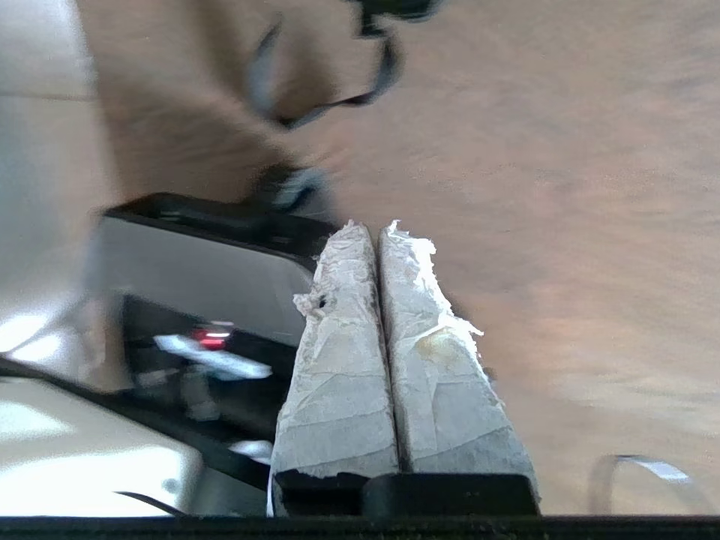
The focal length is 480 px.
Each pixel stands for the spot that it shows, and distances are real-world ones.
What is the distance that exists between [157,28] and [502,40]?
0.457m

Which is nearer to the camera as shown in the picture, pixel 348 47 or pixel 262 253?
pixel 262 253

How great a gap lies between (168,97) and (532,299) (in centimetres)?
57.4

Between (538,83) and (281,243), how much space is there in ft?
1.007

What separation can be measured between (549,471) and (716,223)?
1.372ft

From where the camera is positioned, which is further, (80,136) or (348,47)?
(80,136)

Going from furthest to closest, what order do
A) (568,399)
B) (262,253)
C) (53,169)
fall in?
(53,169), (568,399), (262,253)

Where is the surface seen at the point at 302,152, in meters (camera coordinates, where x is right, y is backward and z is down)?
(-0.078, -0.643, -0.156)

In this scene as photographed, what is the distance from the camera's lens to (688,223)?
50.7 centimetres

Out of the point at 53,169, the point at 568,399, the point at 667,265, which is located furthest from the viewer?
the point at 53,169

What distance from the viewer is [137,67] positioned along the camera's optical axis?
688mm

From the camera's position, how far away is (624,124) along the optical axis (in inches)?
19.30

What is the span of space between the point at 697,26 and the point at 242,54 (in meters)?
0.482

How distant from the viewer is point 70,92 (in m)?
0.757

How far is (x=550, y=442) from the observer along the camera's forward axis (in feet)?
2.300

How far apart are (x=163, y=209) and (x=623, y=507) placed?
73.1cm

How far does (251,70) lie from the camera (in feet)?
2.035

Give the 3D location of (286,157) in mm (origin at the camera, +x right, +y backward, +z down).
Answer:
(-102, -656, -152)

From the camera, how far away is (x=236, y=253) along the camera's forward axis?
0.422 metres

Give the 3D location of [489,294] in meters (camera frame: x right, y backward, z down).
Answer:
(0.162, -0.630, 0.031)

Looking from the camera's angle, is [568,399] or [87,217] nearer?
[568,399]

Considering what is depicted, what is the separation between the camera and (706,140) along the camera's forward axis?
18.53 inches

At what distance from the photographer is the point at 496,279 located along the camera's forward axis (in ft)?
2.022
